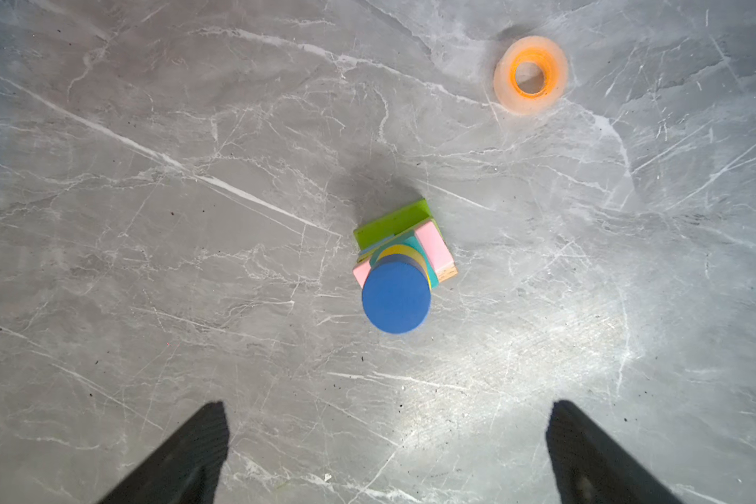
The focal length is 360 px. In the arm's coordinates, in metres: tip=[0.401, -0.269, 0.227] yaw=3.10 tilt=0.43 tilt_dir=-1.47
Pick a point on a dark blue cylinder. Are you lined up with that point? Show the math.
Dark blue cylinder: pixel (396, 297)
Going straight down, the gripper lands at: (394, 337)
Gap right in the picture ≈ 0.001 m
Gap up in the picture ≈ 0.017 m
Picture right, in the arm's axes = (cos(yaw), sin(yaw)) = (cos(3.10), sin(3.10)) = (-0.999, 0.042)
Picture up, in the arm's axes = (-sin(yaw), cos(yaw)) = (-0.042, -0.999)
Move = gap right × picture right + gap up × picture up = 0.001 × (-0.999, 0.042) + 0.017 × (-0.042, -0.999) = (-0.002, -0.017) m
New position = tip + move = (0.401, -0.269) + (-0.002, -0.017) = (0.399, -0.286) m
Distance to move = √((-0.002)² + (-0.017)²) = 0.017 m
Lined up (within 0.02 m)? 0.017 < 0.02, so yes
